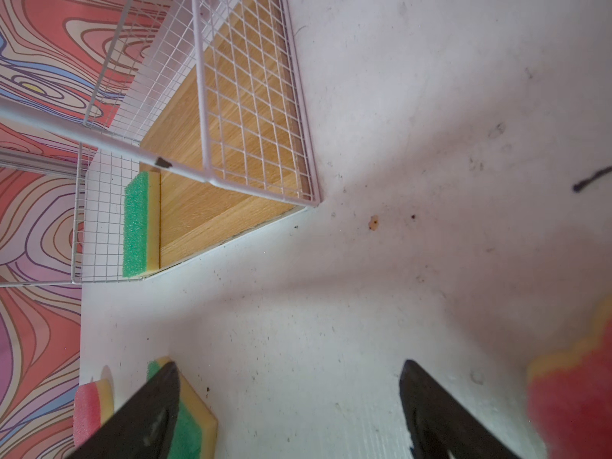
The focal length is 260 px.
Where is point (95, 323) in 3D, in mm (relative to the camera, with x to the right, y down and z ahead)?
(-454, 188, 519)

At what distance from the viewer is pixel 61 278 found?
2.106 feet

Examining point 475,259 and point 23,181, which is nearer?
point 475,259

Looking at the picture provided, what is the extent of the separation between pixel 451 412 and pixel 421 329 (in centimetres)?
5.9

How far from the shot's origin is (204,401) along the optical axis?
0.24 metres

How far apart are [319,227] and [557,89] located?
0.388 ft

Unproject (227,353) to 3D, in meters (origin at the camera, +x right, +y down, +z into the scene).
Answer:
(-0.070, 0.102, 0.223)

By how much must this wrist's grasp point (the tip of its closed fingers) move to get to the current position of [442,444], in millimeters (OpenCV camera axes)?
(48, 10, -14)

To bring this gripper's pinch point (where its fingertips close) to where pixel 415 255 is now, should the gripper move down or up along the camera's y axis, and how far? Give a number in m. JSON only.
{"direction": "up", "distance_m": 0.038}

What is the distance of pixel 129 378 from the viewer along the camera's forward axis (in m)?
0.37

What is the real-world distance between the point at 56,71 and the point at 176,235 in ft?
1.61

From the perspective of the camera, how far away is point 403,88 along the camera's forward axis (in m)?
0.14

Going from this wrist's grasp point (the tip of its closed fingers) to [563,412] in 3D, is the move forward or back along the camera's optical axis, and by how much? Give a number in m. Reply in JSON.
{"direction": "back", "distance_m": 0.023}

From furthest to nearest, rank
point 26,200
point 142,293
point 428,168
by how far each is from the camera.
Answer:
point 26,200, point 142,293, point 428,168

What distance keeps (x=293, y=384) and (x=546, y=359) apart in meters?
0.13

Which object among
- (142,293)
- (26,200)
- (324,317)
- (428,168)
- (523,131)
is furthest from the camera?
(26,200)

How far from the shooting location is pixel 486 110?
11.8 cm

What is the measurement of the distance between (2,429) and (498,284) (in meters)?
0.92

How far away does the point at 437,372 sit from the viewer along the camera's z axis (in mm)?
123

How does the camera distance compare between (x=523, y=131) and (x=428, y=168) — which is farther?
(x=428, y=168)

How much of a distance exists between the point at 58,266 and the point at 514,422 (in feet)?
3.03

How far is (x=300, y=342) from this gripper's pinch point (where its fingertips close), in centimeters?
8.1

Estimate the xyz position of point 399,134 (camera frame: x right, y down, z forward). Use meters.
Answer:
(0.049, -0.047, 0.141)

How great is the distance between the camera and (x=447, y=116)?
0.13 meters

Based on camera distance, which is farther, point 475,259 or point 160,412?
point 475,259

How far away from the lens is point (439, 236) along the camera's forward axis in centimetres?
12.6

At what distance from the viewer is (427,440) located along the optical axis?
0.272 feet
